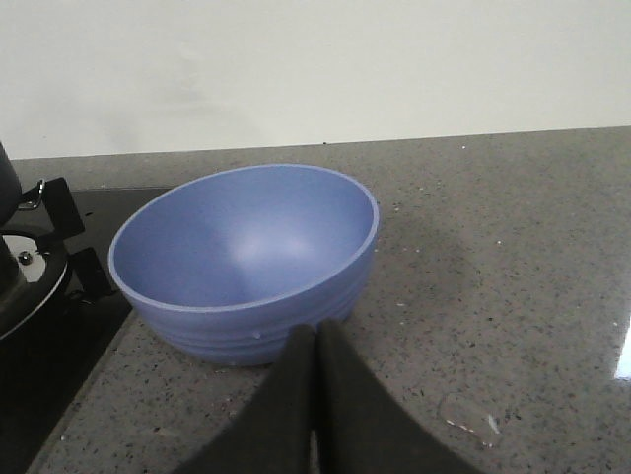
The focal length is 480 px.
[INFO] depth to the spot at pixel (189, 151): 567mm
[INFO] the spot at pixel (502, 147) range from camera: 479mm
[INFO] the spot at pixel (189, 151)–the spot at pixel (502, 147) distance: 344mm
[INFO] the spot at pixel (387, 28) distance from lens: 491mm
[INFO] the spot at pixel (342, 416) camera distance: 75mm
[INFO] relative depth the spot at pixel (278, 90) wrt the spot at pixel (64, 445): 286mm
[INFO] the spot at pixel (339, 392) camera range: 82mm
